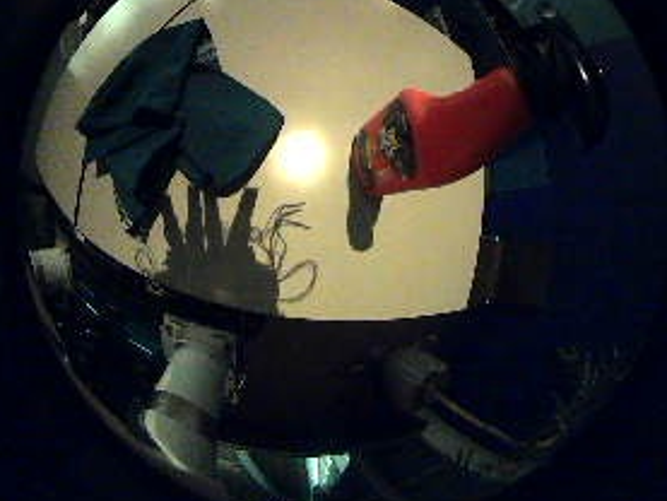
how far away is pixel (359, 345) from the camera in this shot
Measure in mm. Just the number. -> 1426
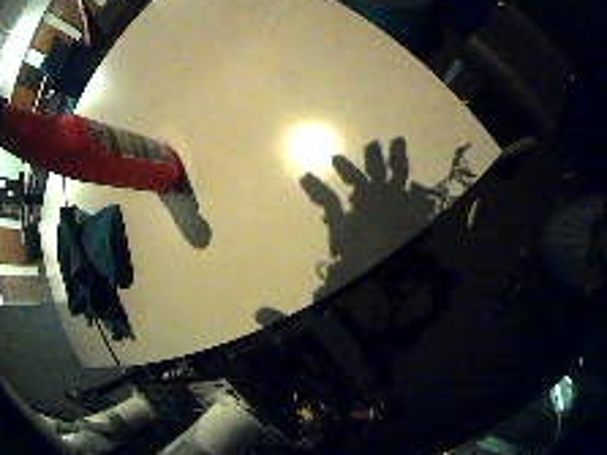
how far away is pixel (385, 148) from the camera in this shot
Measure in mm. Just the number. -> 169
